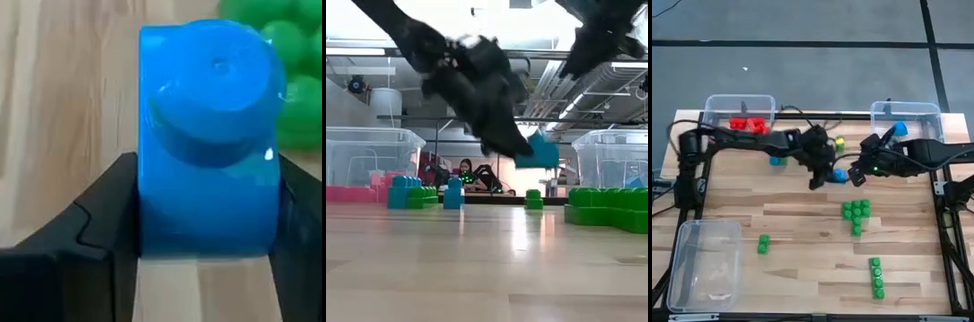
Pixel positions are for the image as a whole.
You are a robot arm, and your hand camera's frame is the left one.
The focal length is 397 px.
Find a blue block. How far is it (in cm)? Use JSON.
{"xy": [211, 132], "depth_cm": 7.5}
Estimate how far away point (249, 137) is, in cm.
7.7
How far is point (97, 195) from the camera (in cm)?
7.8
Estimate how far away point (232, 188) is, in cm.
8.4
